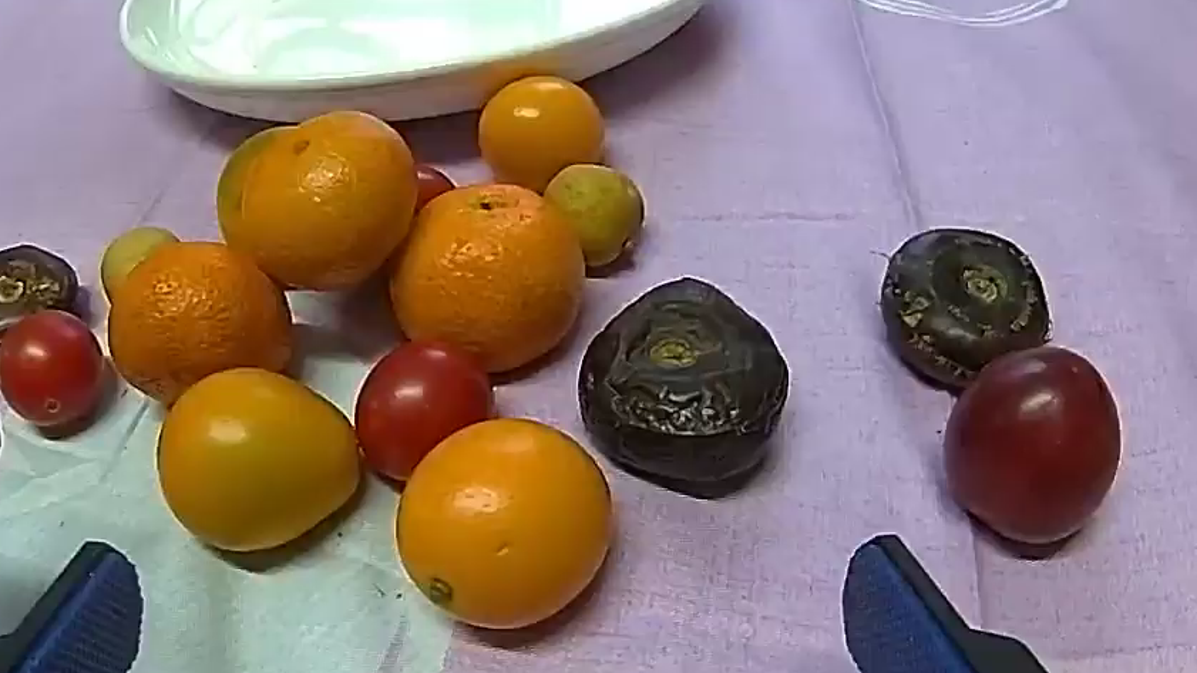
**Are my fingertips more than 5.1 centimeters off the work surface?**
No

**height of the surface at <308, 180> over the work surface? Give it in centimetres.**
~4.8 centimeters

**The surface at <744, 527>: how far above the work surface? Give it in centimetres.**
~0.0 centimeters

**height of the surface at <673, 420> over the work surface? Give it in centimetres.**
~1.6 centimeters

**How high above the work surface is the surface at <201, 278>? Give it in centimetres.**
~3.5 centimeters

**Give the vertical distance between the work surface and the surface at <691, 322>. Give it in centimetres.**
~1.8 centimeters

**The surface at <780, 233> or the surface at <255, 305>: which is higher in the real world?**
The surface at <255, 305>

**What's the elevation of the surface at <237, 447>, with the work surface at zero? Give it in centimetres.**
~2.8 centimeters

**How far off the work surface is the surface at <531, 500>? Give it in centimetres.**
~3.0 centimeters

